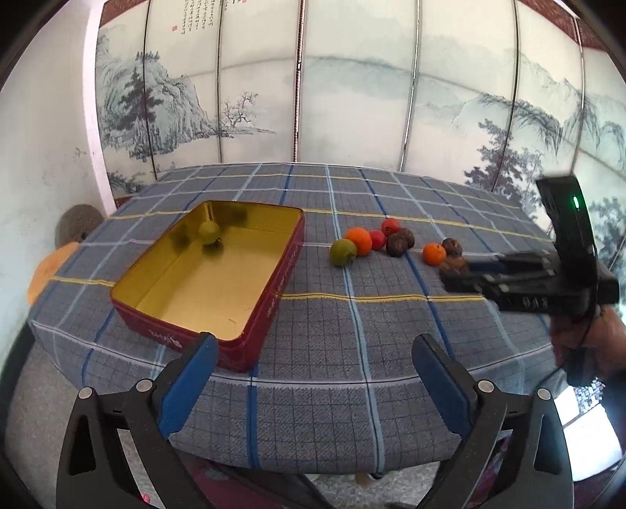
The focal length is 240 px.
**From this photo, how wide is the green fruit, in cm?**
Around 3.9 centimetres, I'd say.

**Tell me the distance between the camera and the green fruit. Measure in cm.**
I'd estimate 30.9 centimetres.

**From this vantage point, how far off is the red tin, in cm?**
It's roughly 22.5 centimetres from the lens.

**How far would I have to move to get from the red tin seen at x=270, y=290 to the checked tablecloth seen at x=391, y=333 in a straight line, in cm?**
approx 13.5 centimetres

